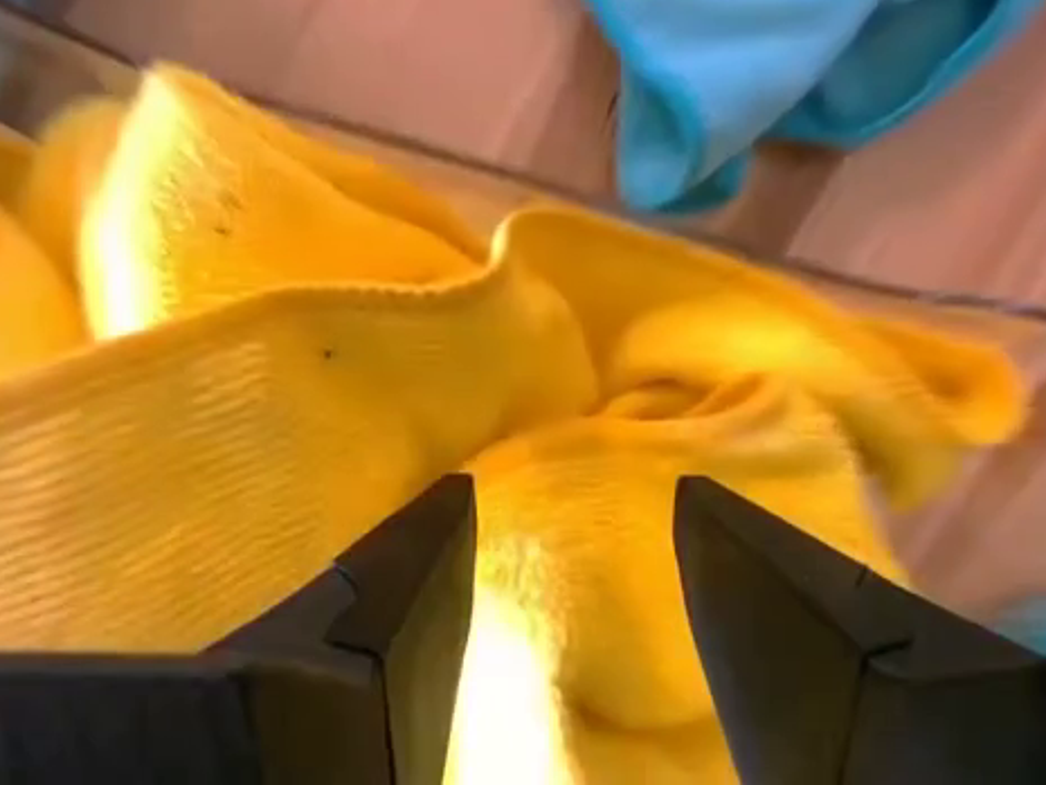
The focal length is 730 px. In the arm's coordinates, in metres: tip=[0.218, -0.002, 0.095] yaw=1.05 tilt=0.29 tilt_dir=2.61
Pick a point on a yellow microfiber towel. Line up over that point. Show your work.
Yellow microfiber towel: at (221, 343)
Where the gripper would land: (580, 502)
Gap right in the image ~ -0.052 m
Gap up in the image ~ 0.026 m
Image right, in the arm's axes = (cos(yaw), sin(yaw)) = (cos(1.05), sin(1.05)) = (0.498, 0.867)
Image up, in the arm's axes = (-sin(yaw), cos(yaw)) = (-0.867, 0.498)
Move = gap right * image right + gap up * image up = -0.052 * (0.498, 0.867) + 0.026 * (-0.867, 0.498) = (-0.048, -0.032) m
Target = tip + move = (0.218, -0.002) + (-0.048, -0.032) = (0.170, -0.034) m
Length of the move = sqrt((-0.048)**2 + (-0.032)**2) = 0.058 m
Lined up to begin with (within 0.02 m)? 0.058 >= 0.02, so no
